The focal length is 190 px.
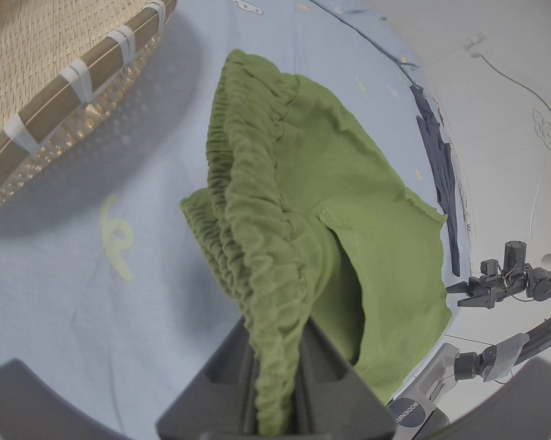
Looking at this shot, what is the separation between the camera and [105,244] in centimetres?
9.3

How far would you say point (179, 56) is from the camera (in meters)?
0.128

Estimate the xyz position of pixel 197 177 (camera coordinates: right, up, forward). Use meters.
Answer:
(-0.057, 0.031, 0.129)

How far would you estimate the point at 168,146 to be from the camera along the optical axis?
120 millimetres

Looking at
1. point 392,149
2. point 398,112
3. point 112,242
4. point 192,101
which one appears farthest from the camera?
point 398,112

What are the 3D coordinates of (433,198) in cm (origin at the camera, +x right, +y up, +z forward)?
(42.5, 5.6, 40.9)

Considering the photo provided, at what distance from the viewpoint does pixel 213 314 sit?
0.121 meters

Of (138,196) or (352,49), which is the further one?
(352,49)

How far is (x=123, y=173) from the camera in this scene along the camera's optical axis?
10.3 cm

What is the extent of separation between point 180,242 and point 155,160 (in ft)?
0.199

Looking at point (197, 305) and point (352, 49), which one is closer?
point (197, 305)

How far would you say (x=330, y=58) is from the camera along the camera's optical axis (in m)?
0.255

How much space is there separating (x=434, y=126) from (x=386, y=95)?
0.351 meters

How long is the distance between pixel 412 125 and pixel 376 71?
0.182 meters

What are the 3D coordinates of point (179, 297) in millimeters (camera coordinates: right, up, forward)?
(-64, -52, 112)

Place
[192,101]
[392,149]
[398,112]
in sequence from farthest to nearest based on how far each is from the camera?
[398,112], [392,149], [192,101]

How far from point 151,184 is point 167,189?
1.2 cm

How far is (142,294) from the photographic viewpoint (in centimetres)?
10.0

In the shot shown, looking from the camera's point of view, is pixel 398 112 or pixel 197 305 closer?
pixel 197 305

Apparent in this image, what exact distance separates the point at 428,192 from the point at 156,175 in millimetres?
540

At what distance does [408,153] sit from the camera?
0.353 metres

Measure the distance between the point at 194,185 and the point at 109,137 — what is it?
0.074 m

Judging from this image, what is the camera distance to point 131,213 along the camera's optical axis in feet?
0.341
